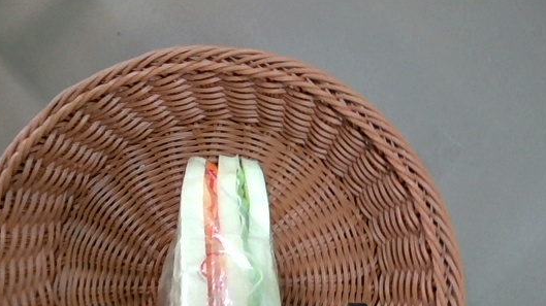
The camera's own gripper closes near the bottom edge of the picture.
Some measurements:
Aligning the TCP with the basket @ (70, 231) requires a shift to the left.
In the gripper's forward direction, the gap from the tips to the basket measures 4.4in.
